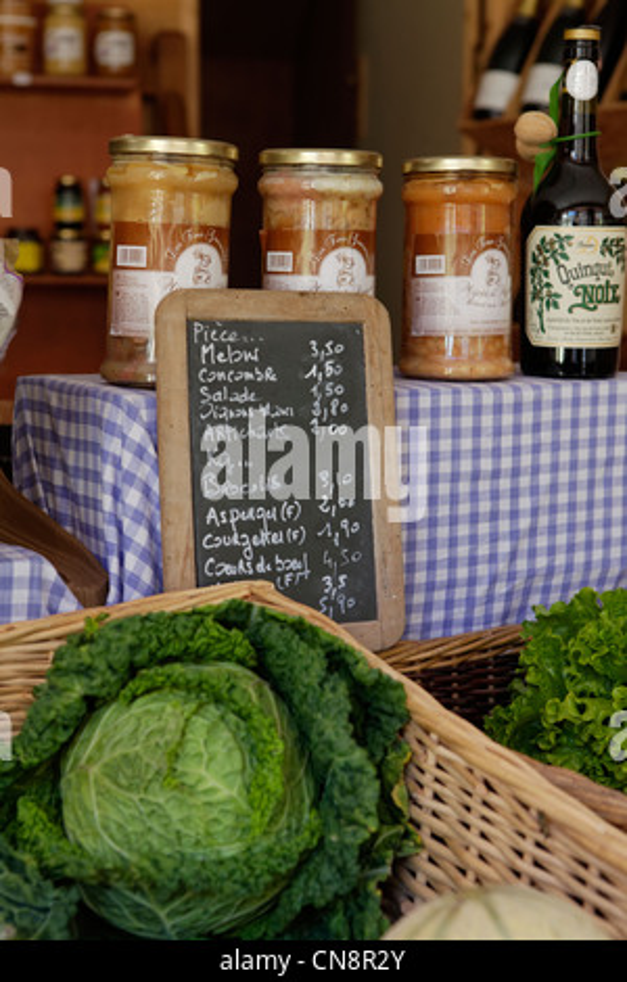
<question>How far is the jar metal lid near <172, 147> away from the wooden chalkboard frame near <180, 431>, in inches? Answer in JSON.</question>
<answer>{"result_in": 7.5}</answer>
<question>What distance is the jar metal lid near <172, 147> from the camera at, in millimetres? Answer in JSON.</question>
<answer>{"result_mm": 1197}</answer>
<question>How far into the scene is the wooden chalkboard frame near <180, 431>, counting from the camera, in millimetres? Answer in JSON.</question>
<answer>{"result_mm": 1186}</answer>
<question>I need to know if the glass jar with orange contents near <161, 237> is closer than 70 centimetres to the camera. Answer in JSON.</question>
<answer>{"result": false}</answer>
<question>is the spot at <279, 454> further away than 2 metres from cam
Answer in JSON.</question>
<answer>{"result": false}</answer>
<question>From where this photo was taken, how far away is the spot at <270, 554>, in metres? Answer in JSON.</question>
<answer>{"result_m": 1.226}</answer>
